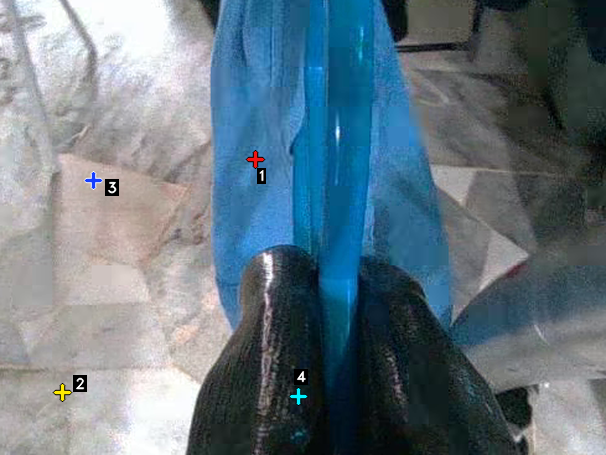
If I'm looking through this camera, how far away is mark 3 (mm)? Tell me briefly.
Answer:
1054mm from the camera.
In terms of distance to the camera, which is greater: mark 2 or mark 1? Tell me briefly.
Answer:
Mark 2 is further away.
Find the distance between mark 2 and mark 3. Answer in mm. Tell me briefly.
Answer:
I'd say 444mm.
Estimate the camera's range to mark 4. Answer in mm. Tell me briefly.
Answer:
Depth: 59mm.
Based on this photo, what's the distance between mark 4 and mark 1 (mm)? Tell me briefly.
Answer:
Roughly 121mm.
